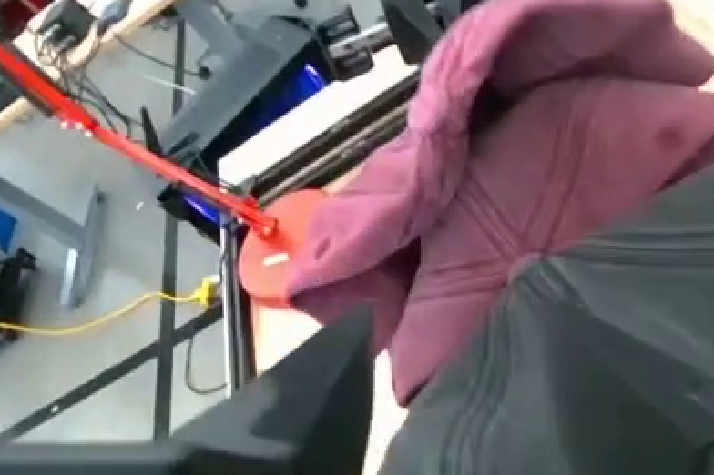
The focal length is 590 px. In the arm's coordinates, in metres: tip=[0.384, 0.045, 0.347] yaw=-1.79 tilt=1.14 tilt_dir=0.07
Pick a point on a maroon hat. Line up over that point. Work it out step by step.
Maroon hat: at (561, 121)
Spot straight below the gripper: below the image
Gap right in the image ≈ 0.016 m
Gap up in the image ≈ 0.114 m
Image right, in the arm's axes = (cos(yaw), sin(yaw)) = (cos(-1.79), sin(-1.79)) = (-0.217, -0.976)
Image up, in the arm's axes = (-sin(yaw), cos(yaw)) = (0.976, -0.217)
Move = gap right · image right + gap up · image up = 0.016 · (-0.217, -0.976) + 0.114 · (0.976, -0.217) = (0.108, -0.040) m
Target = tip + move = (0.384, 0.045) + (0.108, -0.040) = (0.492, 0.005) m
Distance to move = √(0.108² + (-0.040)²) = 0.115 m
Lined up already (within 0.02 m)? 0.115 ≥ 0.02, so no
